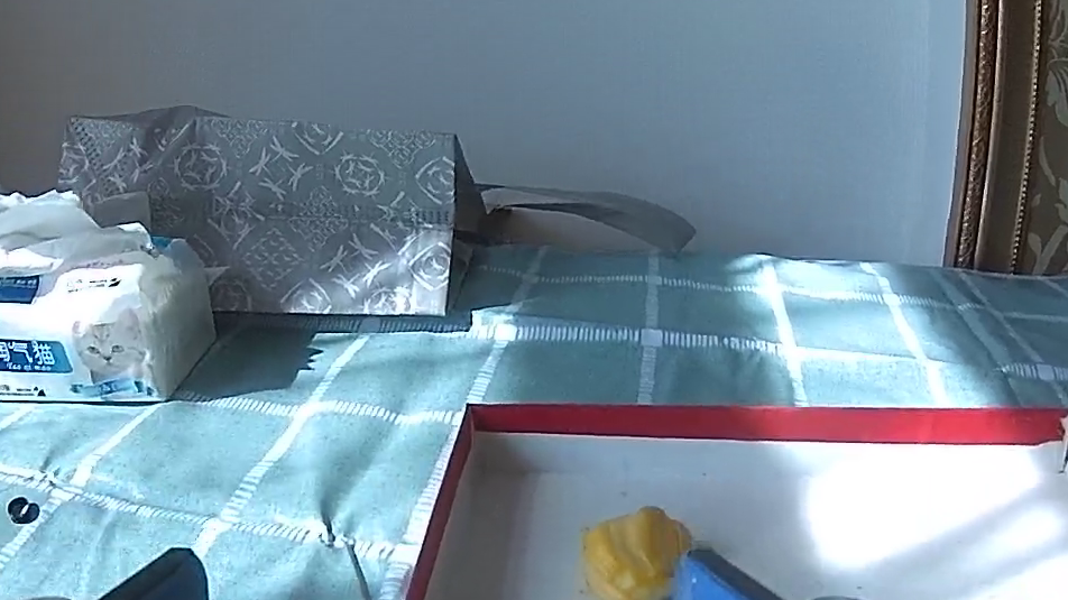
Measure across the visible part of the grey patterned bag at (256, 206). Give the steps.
Real size ≈ 12.4 cm
Opposite edges: (246, 312), (265, 121)
Size in pixels = √((265 − 246)² + (312 − 121)²) = 192 px
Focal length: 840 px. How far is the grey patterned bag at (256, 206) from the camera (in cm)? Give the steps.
Depth = focal length × real size ÷ size in pixels = 840 × 12.4 ÷ 192 = 54.2 cm
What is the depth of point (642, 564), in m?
0.284
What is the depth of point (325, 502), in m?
0.366
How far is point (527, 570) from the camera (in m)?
0.319
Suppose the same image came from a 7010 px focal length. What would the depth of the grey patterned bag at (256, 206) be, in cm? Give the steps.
Depth = focal length × real size ÷ size in pixels = 7010 × 12.4 ÷ 192 = 452.7 cm
